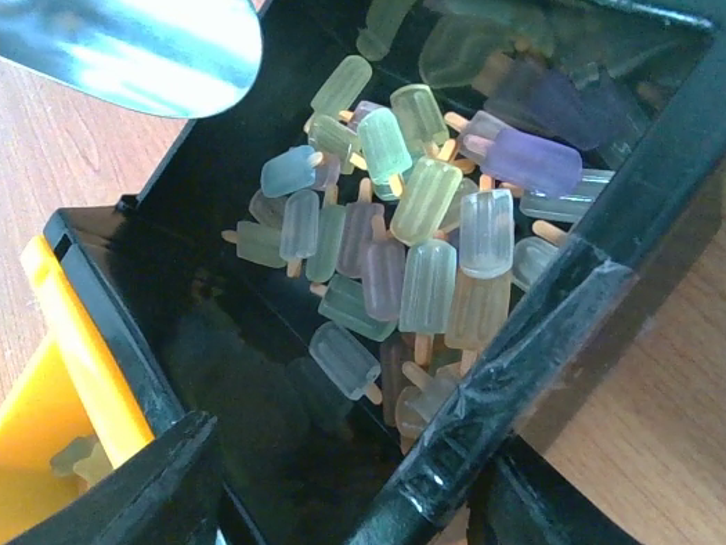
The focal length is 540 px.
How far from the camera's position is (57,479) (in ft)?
0.74

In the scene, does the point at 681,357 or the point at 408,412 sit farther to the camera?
the point at 408,412

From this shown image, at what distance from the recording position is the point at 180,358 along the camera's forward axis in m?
0.12

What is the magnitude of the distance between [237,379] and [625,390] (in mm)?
97

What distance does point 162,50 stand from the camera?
0.18 metres

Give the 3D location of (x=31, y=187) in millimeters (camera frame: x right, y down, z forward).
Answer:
(-223, -57, 353)

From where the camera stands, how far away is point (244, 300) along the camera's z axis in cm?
18.8

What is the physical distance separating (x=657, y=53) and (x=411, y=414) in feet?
0.36

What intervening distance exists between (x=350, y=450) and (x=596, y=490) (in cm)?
6.1

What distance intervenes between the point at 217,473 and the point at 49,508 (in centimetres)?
17.0

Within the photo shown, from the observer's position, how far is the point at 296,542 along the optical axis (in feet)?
0.31

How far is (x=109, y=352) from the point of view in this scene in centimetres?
12.6

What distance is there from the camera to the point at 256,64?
18.9 centimetres

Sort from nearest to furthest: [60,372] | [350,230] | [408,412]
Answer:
[408,412] < [350,230] < [60,372]

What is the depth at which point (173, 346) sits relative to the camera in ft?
0.42

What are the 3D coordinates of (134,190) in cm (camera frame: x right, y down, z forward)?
(-12.2, -4.4, 28.3)

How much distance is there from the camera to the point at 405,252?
0.17 m

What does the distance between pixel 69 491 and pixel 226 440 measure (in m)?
0.16

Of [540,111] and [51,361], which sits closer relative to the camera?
[540,111]

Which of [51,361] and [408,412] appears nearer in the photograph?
[408,412]

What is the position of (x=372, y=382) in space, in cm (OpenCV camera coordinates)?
(0.3, 3.4, 16.7)

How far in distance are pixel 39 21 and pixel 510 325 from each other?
0.18m

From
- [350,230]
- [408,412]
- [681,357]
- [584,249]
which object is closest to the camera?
[584,249]
